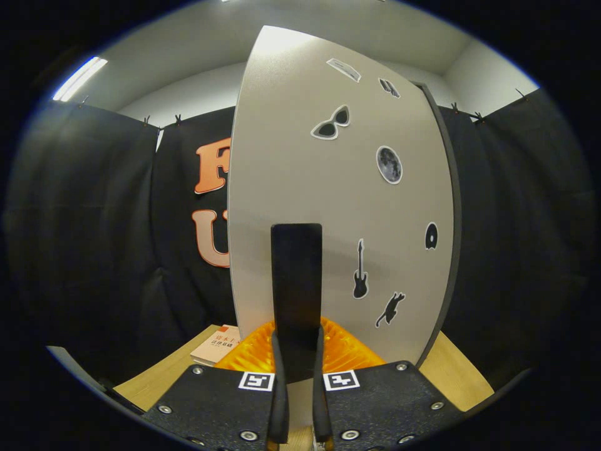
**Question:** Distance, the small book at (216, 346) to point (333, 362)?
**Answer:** Around 62 cm, point to point.

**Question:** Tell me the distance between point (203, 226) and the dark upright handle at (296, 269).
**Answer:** Around 81 cm, point to point.

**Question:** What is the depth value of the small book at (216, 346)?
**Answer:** The small book at (216, 346) sits about 50 cm away.

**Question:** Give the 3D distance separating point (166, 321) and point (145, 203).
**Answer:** About 69 cm.

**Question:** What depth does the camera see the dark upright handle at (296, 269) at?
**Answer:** Its depth is about 12 cm.

